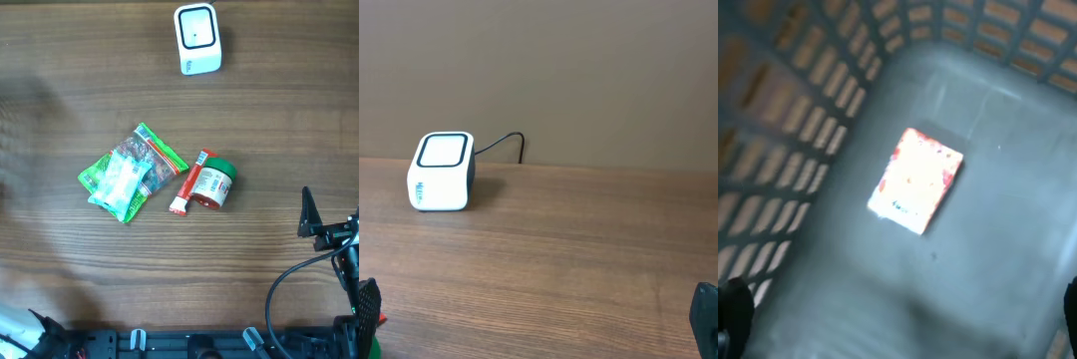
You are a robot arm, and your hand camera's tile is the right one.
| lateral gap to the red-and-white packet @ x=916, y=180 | right: 0.2 inches |
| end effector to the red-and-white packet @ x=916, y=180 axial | 5.9 inches |
